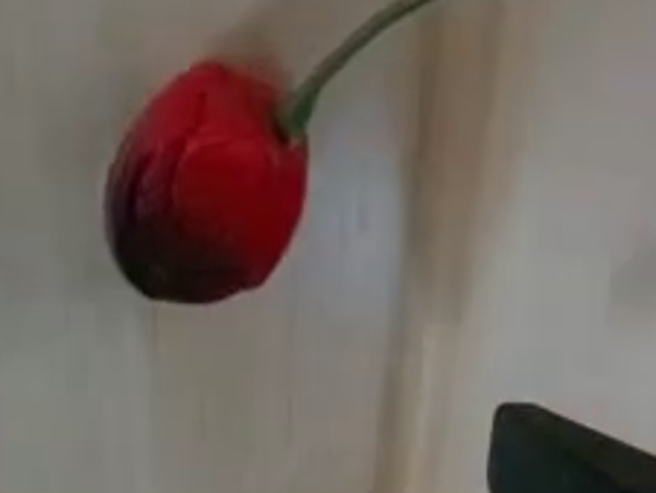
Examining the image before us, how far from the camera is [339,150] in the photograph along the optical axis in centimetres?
10.9

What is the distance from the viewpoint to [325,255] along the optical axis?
0.12 m

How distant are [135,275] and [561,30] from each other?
52 millimetres

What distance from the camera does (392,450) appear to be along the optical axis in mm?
138

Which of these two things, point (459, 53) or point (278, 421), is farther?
point (278, 421)

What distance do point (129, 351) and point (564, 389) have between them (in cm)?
6.0

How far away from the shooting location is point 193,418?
129mm

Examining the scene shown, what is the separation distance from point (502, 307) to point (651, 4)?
0.04 m

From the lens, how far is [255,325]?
0.12m

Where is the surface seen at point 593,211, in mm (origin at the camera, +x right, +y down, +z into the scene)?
(31, -4, 120)

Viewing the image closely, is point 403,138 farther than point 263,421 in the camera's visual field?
No

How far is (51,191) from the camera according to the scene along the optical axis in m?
0.10

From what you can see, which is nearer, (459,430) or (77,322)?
(77,322)

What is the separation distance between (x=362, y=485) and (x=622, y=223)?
0.171ft

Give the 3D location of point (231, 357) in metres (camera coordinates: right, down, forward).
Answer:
(-0.013, 0.015, 0.124)

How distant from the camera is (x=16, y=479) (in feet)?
0.43

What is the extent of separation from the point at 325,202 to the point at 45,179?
0.03m

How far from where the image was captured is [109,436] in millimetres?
128

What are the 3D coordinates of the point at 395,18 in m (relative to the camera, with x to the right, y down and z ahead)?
(0.006, -0.023, 0.101)

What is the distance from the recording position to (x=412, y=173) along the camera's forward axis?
4.44 inches

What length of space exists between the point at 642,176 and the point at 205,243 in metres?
0.06
